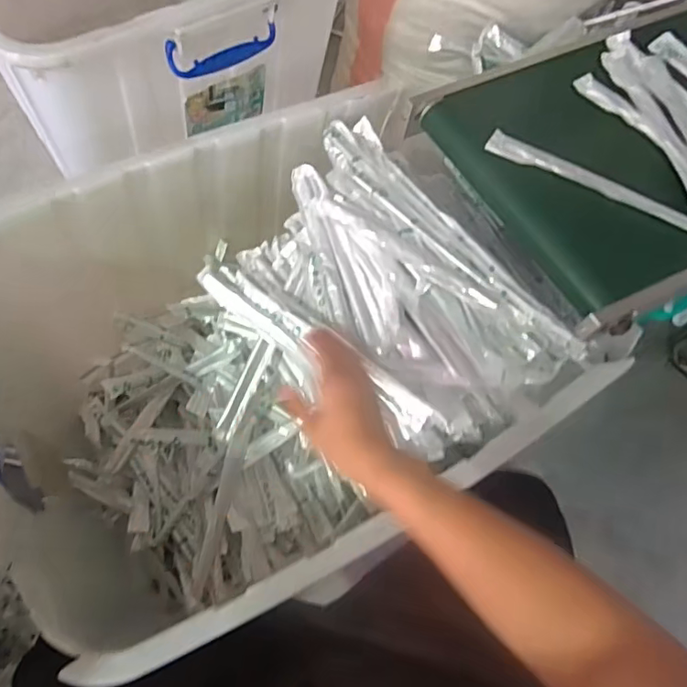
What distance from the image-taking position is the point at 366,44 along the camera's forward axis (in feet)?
3.744

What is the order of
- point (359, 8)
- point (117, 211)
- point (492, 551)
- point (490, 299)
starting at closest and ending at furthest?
point (492, 551)
point (490, 299)
point (117, 211)
point (359, 8)

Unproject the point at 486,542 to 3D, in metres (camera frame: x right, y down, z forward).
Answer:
(0.092, 0.135, 0.364)

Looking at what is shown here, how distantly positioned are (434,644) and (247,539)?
323mm

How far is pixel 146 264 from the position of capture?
76.8 centimetres

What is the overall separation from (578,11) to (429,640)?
0.976 meters

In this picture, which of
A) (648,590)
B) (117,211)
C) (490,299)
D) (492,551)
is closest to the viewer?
(492,551)

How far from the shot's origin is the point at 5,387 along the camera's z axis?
0.585 metres

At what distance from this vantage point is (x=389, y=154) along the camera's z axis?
2.333 feet

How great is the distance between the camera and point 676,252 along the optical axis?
604mm

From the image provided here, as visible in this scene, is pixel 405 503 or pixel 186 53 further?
pixel 186 53

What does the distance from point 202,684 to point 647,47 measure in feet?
2.917

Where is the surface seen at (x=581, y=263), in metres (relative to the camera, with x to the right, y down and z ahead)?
(0.242, -0.080, 0.612)

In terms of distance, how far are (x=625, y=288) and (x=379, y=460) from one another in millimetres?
347

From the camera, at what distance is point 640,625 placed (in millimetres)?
308

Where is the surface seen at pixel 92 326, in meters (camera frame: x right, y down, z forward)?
(-0.375, -0.023, 0.737)

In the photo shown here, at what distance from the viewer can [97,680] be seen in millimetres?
395

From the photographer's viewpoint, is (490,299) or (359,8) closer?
(490,299)

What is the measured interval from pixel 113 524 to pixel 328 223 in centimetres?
52.7

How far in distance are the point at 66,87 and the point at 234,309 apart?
387 millimetres

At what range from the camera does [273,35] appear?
0.802 metres

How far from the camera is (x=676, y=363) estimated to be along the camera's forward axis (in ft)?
3.598

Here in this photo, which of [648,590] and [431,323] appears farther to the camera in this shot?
[648,590]
